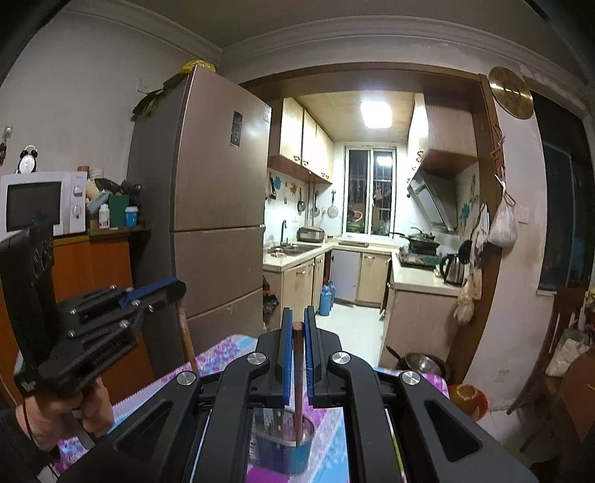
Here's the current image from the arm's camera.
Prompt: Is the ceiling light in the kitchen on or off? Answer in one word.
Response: On

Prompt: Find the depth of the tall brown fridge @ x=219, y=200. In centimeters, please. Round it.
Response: 92 centimetres

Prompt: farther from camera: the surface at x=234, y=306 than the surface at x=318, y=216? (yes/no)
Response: no

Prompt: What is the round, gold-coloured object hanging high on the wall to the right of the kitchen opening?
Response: A wall clock, or a round disc like one

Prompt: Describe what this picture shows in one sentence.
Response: A black gripper reaches over a table with a patterned cloth in a home, with a hand holding another gripper on the left and a small lit kitchen behind.

